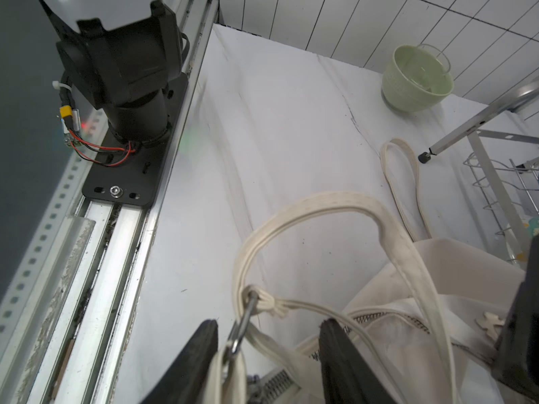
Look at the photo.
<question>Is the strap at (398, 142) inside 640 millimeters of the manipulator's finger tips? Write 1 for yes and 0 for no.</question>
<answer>1</answer>
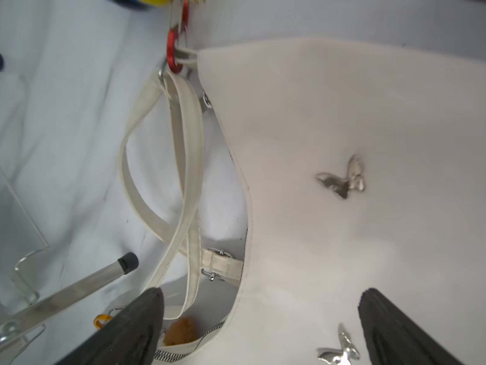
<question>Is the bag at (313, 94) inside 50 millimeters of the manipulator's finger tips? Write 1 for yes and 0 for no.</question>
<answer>0</answer>
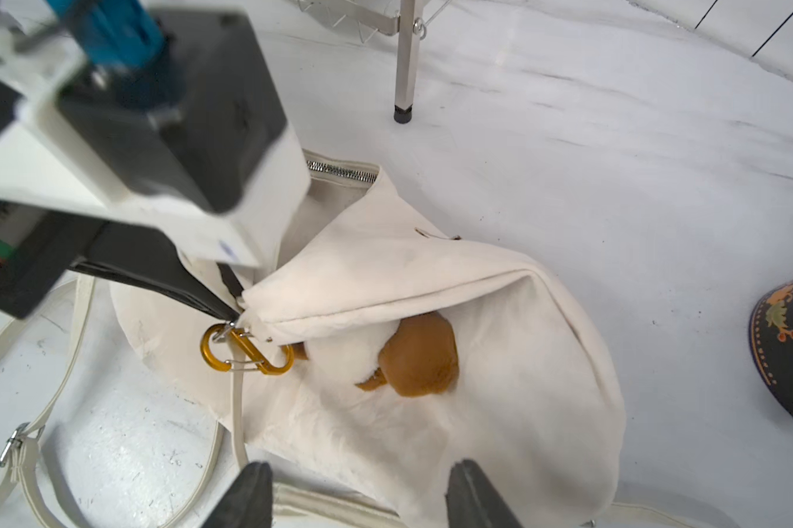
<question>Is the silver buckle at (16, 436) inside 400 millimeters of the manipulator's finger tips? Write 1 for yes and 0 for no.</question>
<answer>1</answer>
